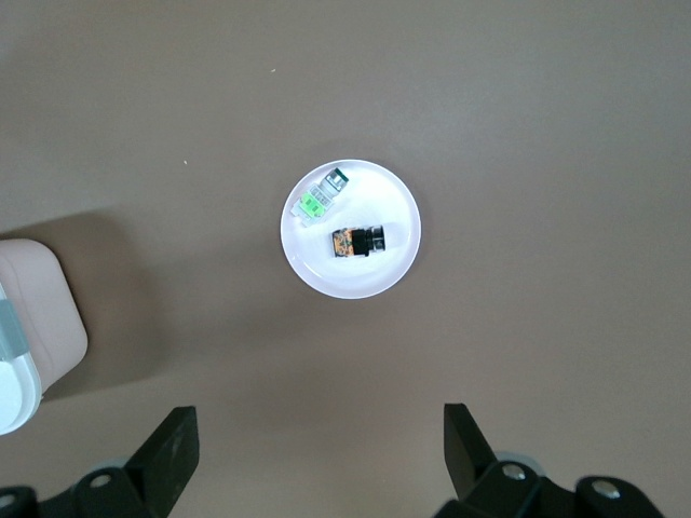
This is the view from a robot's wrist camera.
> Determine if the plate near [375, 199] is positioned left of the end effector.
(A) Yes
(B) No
B
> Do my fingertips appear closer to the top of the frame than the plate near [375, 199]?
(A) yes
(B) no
B
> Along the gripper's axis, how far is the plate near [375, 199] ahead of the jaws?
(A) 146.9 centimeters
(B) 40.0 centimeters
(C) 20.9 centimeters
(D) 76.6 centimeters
B
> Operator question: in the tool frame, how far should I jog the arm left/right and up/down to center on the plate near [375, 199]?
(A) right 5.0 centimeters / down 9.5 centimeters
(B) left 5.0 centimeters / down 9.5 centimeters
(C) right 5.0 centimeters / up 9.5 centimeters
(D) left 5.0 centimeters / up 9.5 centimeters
C
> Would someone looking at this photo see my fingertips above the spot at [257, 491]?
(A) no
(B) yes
B
